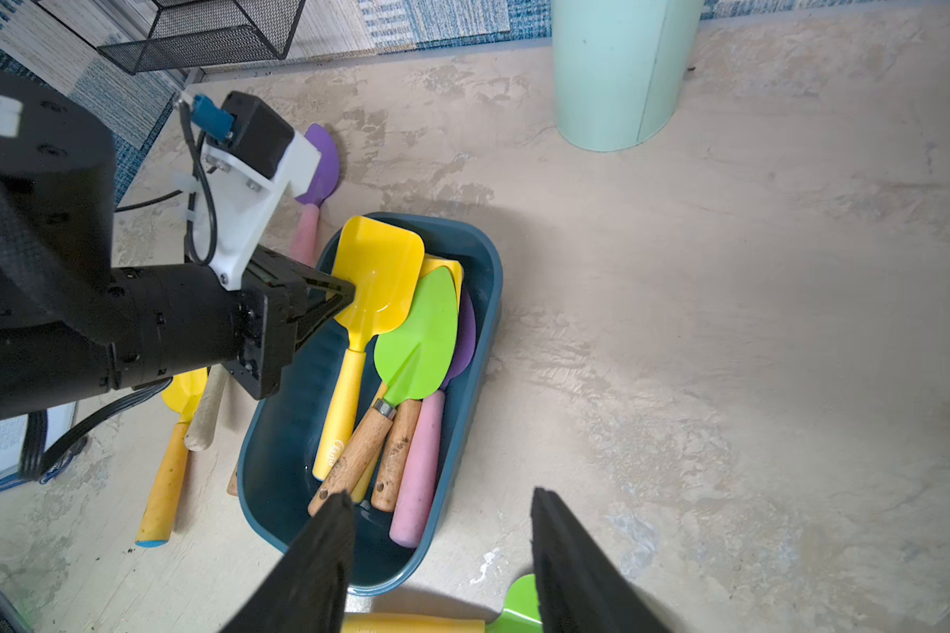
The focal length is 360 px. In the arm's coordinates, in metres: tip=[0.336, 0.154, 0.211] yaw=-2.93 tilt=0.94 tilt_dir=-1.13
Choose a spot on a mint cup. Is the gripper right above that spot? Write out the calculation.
Mint cup: at (619, 65)
Spot straight below the gripper: (521, 501)
Error right in the image ≈ 0.110 m
Error up in the image ≈ 0.282 m
Image right, in the arm's axes = (cos(yaw), sin(yaw)) = (cos(-2.93), sin(-2.93)) = (-0.978, -0.210)
Image up, in the arm's axes = (-sin(yaw), cos(yaw)) = (0.210, -0.978)
Move = error right × image right + error up × image up = 0.110 × (-0.978, -0.210) + 0.282 × (0.210, -0.978) = (-0.048, -0.299) m
New position = tip + move = (0.336, 0.154) + (-0.048, -0.299) = (0.288, -0.145) m
Distance to move = √((-0.048)² + (-0.299)²) = 0.303 m
Lined up (within 0.02 m)? 0.303 ≥ 0.02, so no
